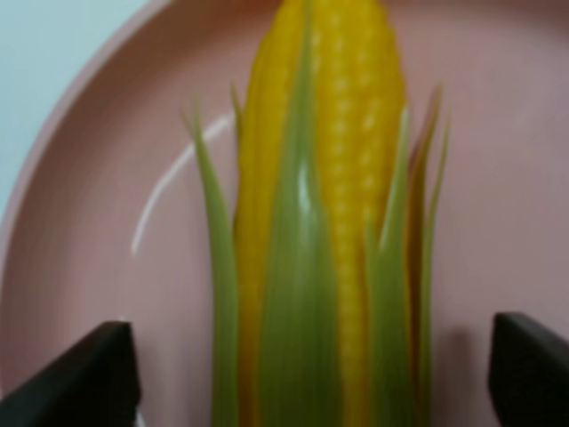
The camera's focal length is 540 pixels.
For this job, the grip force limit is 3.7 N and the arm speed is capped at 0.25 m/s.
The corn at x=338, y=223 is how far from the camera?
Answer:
Roughly 11.3 centimeters.
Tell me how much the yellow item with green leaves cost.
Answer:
I can't tell its price from the photo.
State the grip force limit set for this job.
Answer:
The grip force limit is 3.7 N.
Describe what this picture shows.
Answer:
A blurry close-up shows a yellow ear of corn with green husk leaves on a pink, round-edged surface, with dark gripper tips at the lower left and right edges.
